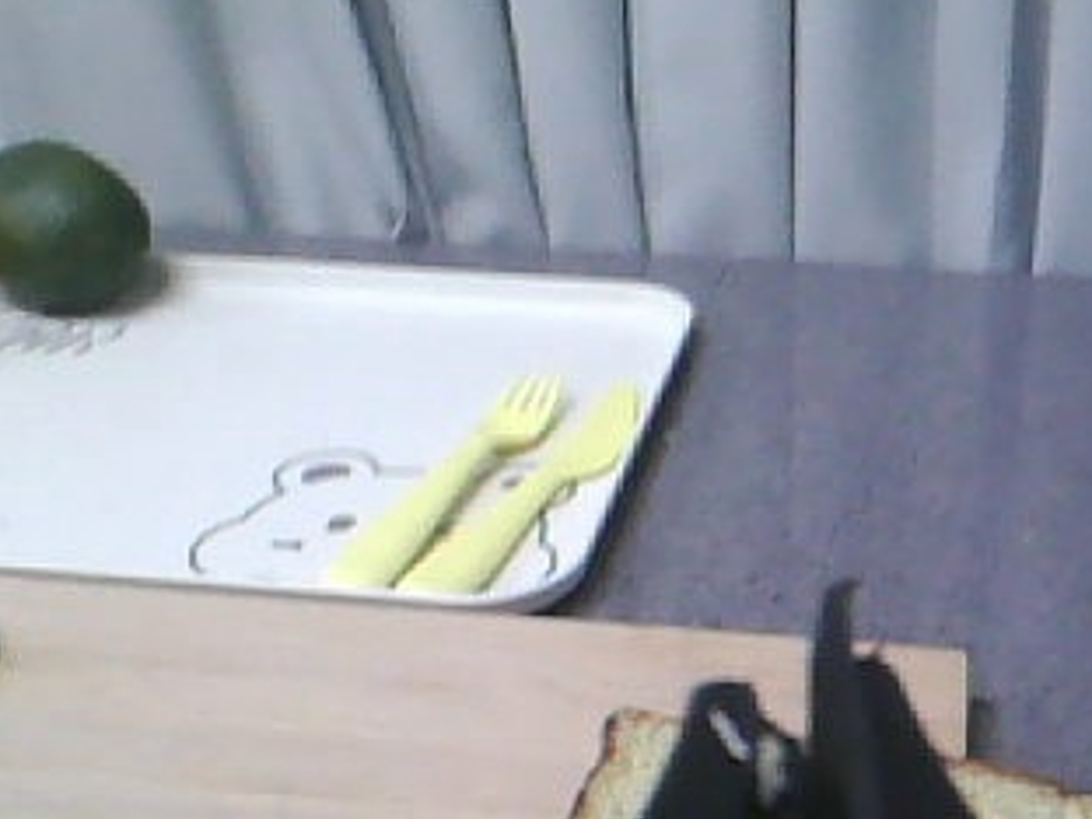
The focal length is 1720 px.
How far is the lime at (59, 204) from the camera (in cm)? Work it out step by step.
True size ≈ 7.1 cm
Edge pixels: (59, 141), (59, 313)
Apparent size = 313 - 141 = 172 px
Distance from the camera = focal length * true size / apparent size = 1720 * 7.1 / 172 = 71.0 cm
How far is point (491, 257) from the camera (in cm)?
82.2
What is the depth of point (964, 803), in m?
0.094
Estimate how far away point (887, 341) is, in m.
0.738
